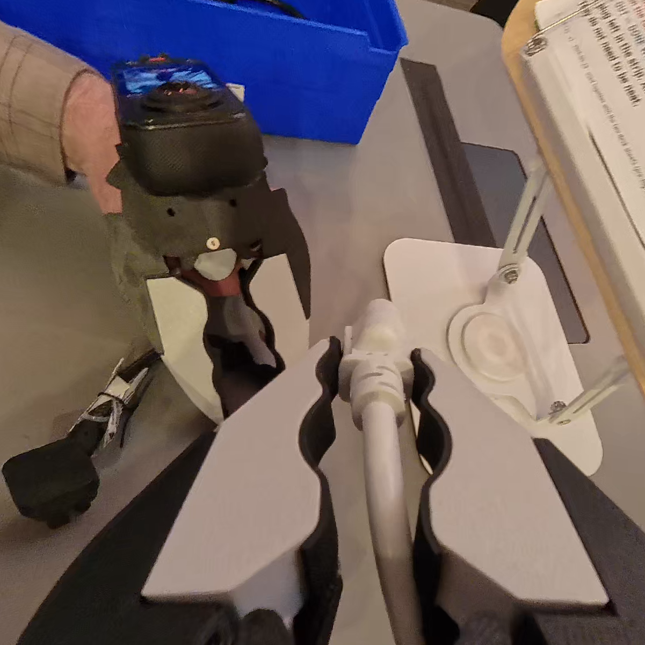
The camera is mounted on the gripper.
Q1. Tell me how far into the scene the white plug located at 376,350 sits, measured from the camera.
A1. 0.128 m.

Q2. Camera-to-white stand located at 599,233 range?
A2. 0.193 m.

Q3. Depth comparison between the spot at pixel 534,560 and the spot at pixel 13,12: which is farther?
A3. The spot at pixel 13,12.

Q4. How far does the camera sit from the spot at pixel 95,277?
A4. 0.327 m.

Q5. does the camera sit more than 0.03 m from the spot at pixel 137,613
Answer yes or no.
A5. Yes.

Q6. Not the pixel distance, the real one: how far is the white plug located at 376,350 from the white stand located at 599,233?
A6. 0.137 m.

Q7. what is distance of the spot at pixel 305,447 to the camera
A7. 0.091 m.

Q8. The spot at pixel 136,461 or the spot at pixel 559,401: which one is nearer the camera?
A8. The spot at pixel 136,461.

